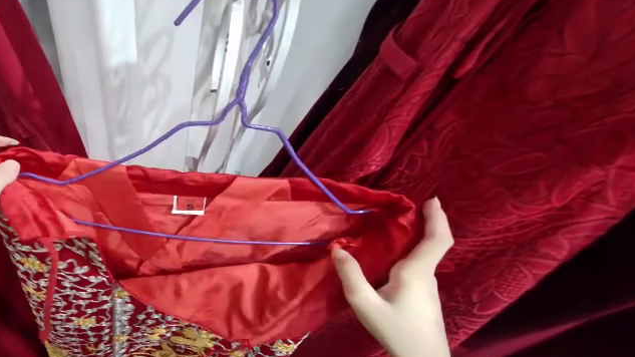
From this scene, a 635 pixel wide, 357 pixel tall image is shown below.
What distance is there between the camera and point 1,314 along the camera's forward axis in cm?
38.4

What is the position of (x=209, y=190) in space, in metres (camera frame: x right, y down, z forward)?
(-0.085, 0.012, 0.268)

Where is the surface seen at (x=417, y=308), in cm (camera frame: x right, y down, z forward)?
(6.5, 12.2, 26.8)

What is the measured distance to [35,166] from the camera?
0.204m

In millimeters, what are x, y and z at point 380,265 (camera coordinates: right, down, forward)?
(47, 95, 302)

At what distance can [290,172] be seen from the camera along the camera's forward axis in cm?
55.9

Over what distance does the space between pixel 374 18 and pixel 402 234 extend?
37.6 cm

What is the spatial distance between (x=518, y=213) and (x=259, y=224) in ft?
0.607

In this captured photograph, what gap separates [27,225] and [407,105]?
1.089ft

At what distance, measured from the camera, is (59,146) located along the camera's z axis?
39.8 cm

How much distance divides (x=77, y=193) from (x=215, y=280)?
0.626ft

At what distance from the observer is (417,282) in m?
0.279

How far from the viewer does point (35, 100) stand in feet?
1.055

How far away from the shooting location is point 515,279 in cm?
34.5

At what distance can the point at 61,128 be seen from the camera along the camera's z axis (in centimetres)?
40.4

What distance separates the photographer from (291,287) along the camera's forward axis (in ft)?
1.063
